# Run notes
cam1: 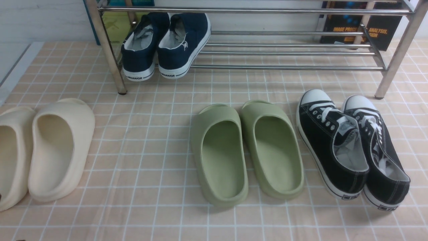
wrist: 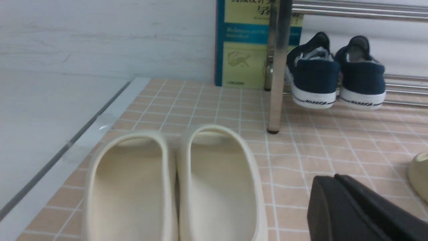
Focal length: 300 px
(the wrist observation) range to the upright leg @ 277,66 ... 510 millimeters.
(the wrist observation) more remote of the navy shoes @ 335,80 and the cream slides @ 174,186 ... The navy shoes.
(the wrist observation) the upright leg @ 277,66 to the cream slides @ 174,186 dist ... 271 millimeters.
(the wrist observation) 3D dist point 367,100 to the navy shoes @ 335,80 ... 62 millimeters.
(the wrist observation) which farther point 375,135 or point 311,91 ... Point 375,135.
